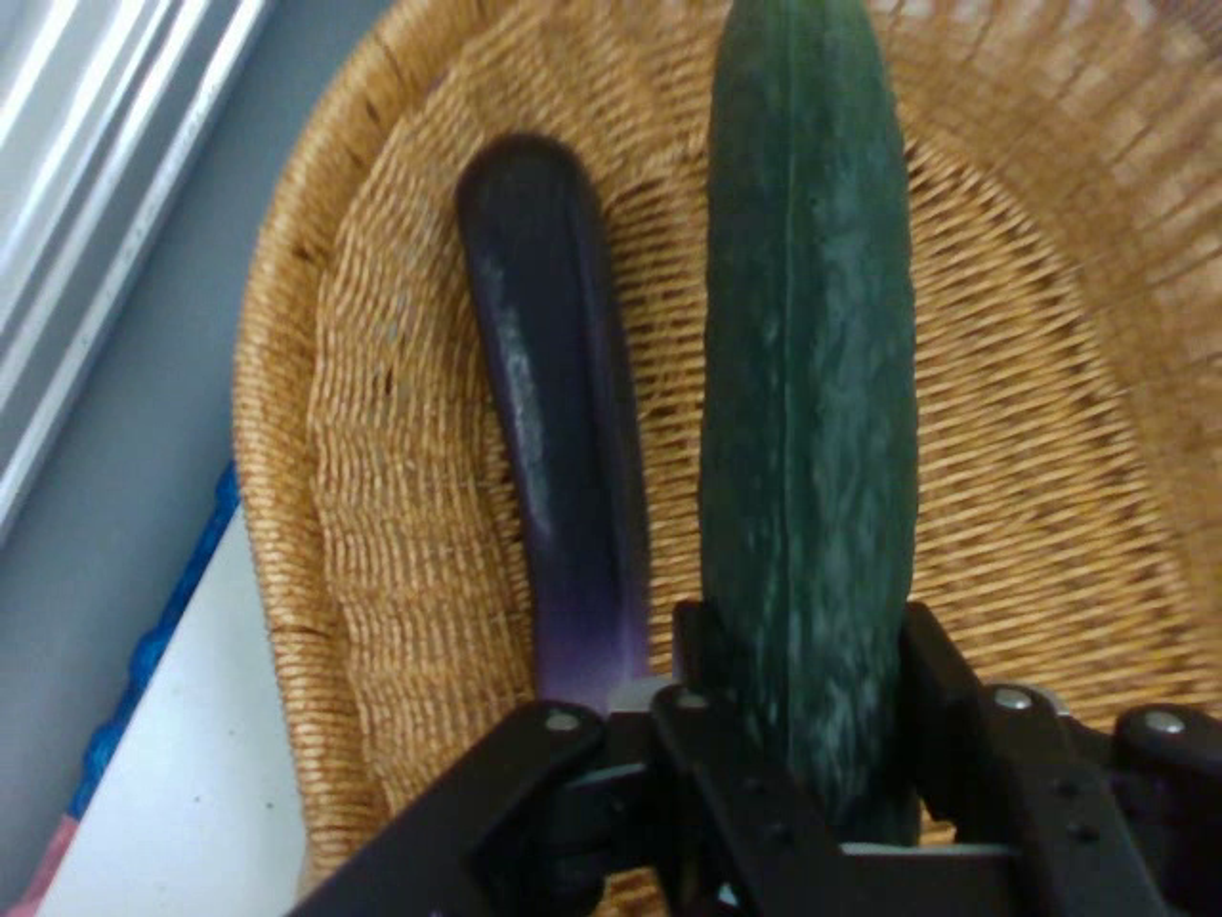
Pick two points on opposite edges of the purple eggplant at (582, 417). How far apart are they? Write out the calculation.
Real size ≈ 3.5 cm
Edge pixels: (504, 431), (632, 409)
Size in the image = √((632 − 504)² + (431 − 409)²) = 130 px
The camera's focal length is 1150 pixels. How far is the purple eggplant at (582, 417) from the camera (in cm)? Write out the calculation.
Distance = focal length × real size / size in the image = 1150 × 3.5 / 130 = 31.0 cm
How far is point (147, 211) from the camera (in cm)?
50.1
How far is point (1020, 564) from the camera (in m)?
0.307
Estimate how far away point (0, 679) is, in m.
0.563
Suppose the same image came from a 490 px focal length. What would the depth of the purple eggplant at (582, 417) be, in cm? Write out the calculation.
Distance = focal length × real size / size in the image = 490 × 3.5 / 130 = 13.2 cm
